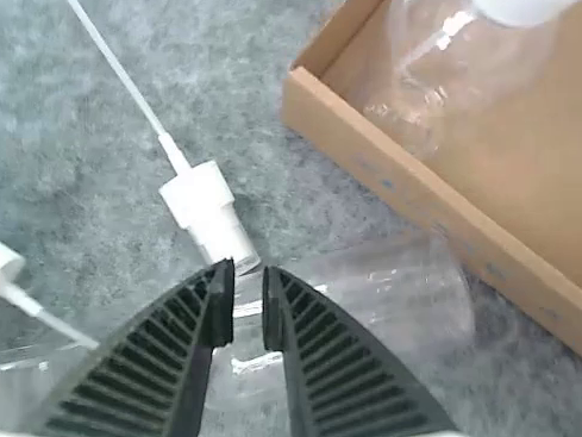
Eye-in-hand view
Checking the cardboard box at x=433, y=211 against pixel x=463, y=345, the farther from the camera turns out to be pixel x=463, y=345.
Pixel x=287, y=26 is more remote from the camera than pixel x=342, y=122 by 5.9 centimeters.
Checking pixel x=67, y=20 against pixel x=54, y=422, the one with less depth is pixel x=54, y=422.
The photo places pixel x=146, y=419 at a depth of 8.8 centimeters.
